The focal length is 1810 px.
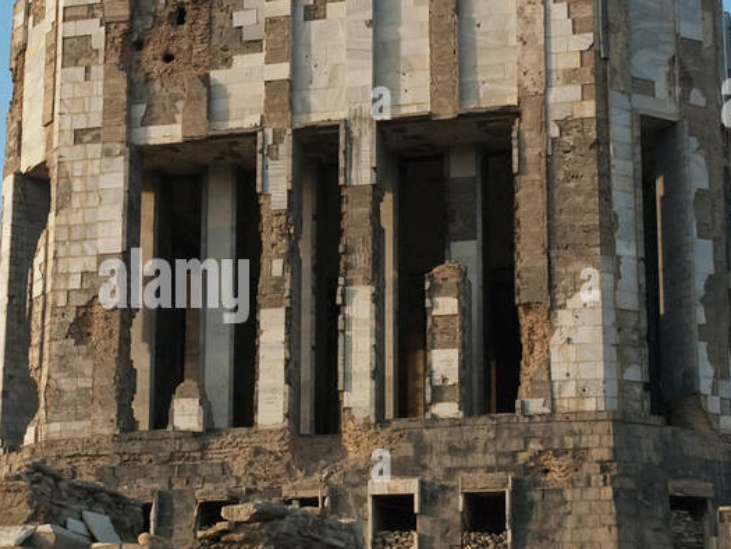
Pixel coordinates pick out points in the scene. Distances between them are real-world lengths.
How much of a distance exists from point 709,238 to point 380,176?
238 inches

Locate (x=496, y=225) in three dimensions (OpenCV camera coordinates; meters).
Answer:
(2.68, -1.01, 37.95)

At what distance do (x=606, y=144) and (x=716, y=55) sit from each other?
368 centimetres

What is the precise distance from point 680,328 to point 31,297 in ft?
42.2

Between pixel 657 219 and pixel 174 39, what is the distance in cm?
984

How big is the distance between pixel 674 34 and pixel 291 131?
7.18 meters

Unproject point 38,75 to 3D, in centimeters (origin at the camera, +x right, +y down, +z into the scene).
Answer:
(-671, -409, 3686)

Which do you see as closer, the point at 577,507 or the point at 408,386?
the point at 577,507

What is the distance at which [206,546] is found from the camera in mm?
19415

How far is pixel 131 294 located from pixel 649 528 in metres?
10.7

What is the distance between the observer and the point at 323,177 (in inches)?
1425

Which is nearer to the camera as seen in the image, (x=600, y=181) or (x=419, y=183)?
(x=600, y=181)

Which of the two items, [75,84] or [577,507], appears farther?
[75,84]

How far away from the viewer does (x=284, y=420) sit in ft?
106

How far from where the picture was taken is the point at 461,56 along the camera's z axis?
3357cm

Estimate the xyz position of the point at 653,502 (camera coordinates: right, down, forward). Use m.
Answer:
(4.71, 3.75, 30.22)

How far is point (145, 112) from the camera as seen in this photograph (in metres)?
35.1

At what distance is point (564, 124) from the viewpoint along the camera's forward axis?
32.7m

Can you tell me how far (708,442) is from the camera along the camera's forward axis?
31683 millimetres

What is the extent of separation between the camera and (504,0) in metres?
33.7

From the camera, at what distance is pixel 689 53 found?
112 feet
